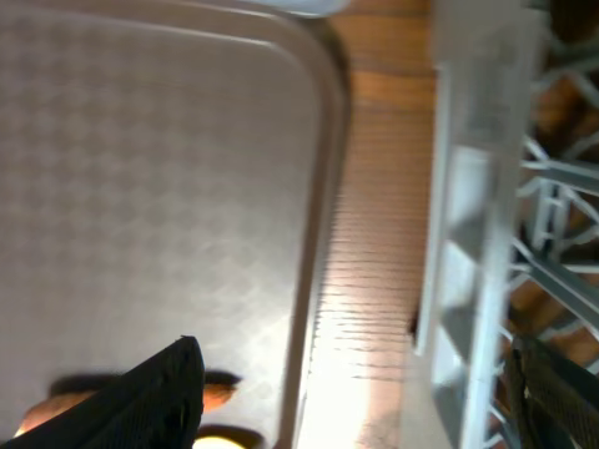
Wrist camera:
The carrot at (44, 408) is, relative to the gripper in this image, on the left.
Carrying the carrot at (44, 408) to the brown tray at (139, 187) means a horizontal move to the right in the frame.
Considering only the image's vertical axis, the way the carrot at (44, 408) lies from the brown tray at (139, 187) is down.
